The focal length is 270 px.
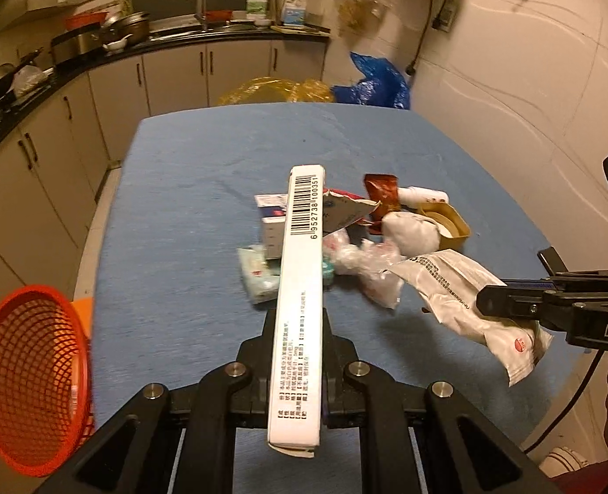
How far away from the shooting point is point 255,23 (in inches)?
54.21

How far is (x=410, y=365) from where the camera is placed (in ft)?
0.680

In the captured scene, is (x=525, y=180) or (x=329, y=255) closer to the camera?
(x=329, y=255)

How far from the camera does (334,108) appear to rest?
55.5 cm

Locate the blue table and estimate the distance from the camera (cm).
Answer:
(193, 200), 30.3 cm

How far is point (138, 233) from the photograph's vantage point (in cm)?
25.8

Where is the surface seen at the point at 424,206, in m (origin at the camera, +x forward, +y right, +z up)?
(0.331, 0.159, 0.054)

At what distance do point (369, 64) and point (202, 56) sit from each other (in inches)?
36.40

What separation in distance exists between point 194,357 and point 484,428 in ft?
0.652

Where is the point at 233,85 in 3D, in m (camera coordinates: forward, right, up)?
(1.354, -0.413, 0.953)

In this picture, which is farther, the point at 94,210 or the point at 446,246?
the point at 94,210

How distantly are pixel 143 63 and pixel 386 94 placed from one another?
4.229 feet

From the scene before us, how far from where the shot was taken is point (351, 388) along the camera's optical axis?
7.1 cm

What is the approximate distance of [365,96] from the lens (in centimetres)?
79.5

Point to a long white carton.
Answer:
(301, 288)

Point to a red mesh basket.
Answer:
(30, 376)

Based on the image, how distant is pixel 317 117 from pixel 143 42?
1552 mm

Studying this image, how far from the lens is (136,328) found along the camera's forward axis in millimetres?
193

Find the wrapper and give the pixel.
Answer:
(466, 301)

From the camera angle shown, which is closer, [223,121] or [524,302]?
[524,302]

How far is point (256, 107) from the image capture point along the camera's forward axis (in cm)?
50.6
